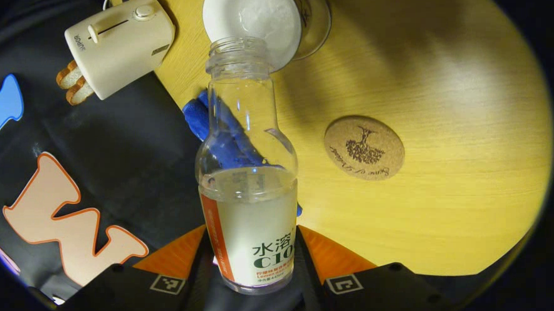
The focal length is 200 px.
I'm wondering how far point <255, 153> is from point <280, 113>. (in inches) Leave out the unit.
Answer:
6.5
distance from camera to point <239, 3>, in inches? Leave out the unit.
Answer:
4.5
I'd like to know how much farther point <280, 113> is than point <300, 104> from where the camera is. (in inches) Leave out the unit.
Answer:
1.3
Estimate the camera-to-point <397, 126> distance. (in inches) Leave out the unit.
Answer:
6.2
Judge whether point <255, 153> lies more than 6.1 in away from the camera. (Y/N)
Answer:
N
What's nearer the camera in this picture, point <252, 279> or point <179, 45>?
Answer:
point <252, 279>
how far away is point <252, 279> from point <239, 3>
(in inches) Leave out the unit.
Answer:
9.1
